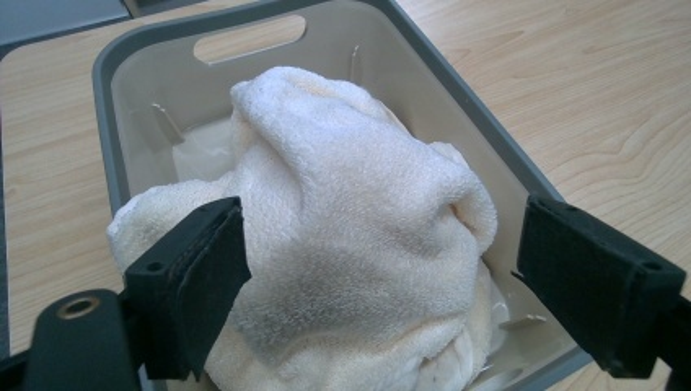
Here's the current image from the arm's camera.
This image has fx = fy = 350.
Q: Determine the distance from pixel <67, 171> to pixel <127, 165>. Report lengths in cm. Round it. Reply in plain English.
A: My estimate is 13cm.
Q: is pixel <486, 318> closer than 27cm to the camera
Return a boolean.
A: true
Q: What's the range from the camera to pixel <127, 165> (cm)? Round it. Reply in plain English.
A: Close to 18cm.
